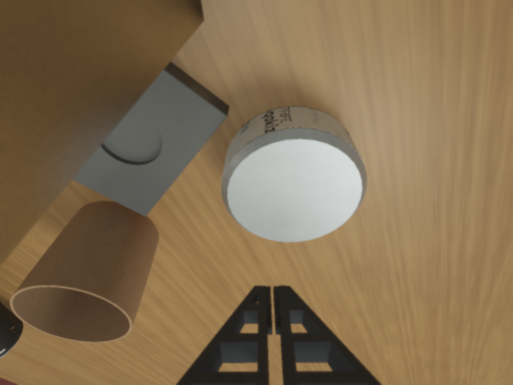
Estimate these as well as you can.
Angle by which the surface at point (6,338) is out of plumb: 12°
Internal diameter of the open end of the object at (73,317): 69 millimetres
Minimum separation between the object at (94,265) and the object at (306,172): 75 millimetres
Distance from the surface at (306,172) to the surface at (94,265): 139 millimetres
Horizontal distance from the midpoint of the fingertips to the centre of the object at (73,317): 143 millimetres
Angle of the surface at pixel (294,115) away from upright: 0°
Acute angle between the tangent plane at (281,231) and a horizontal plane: 0°
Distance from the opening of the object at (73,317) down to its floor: 71 millimetres
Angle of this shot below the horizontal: 50°
